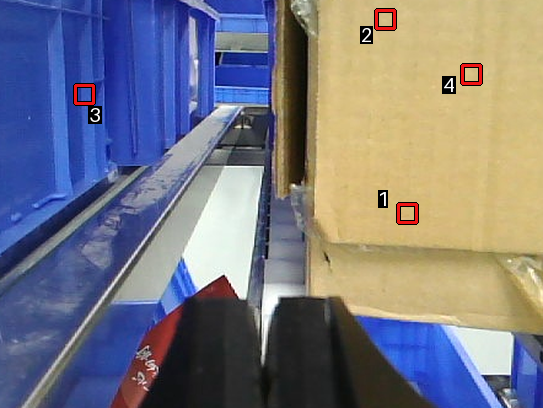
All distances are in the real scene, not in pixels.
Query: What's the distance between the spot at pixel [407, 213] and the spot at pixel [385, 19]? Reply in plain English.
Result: Estimated: 8.0 centimetres.
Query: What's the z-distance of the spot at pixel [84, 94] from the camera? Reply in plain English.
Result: Looks like 45.7 centimetres.
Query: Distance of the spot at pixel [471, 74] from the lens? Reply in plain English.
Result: I'd estimate 24.5 centimetres.
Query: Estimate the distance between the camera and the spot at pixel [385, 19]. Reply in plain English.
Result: 24.2 centimetres or so.
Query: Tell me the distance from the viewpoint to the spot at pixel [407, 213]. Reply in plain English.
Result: The depth is 25.9 centimetres.
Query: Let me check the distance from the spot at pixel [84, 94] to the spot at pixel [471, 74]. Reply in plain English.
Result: About 30.8 centimetres apart.
